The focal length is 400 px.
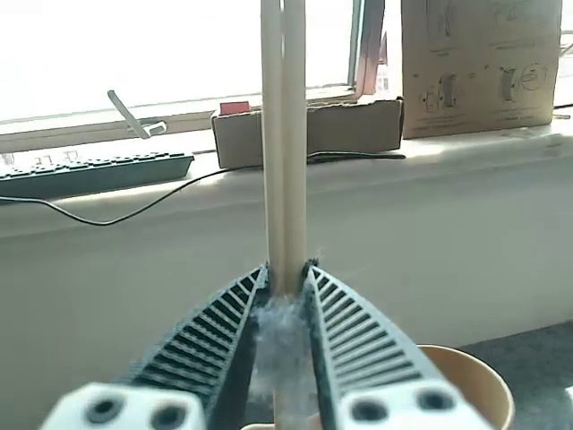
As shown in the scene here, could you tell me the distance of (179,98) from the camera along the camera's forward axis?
2.436ft

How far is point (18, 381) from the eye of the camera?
44.3 centimetres

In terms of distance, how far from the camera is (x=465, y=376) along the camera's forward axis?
0.23 metres

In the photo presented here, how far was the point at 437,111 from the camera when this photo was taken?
0.50 metres

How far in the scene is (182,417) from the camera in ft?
0.24

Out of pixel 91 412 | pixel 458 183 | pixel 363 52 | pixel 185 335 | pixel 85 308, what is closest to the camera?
pixel 91 412

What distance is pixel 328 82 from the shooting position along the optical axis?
0.72 m

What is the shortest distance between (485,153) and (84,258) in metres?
0.45

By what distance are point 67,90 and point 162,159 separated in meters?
0.43

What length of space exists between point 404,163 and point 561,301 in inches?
13.50

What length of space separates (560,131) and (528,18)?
0.14m

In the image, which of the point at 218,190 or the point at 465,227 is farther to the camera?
the point at 465,227

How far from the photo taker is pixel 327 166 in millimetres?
420

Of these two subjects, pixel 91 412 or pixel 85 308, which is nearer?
pixel 91 412

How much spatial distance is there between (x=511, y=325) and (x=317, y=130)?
0.40 meters

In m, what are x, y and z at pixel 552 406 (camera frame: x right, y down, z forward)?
(0.288, 0.206, 0.434)

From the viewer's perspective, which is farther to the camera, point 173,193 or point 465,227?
point 465,227

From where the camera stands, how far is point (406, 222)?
1.593 feet

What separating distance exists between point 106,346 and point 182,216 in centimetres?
17.2

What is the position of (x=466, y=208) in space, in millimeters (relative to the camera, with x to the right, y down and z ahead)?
(220, -9, 496)

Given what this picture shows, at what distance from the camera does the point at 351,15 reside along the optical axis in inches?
25.09

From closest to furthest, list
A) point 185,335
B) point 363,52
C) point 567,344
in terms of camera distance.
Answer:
point 185,335 → point 567,344 → point 363,52

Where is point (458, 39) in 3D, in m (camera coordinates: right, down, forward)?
(0.200, -0.204, 0.471)
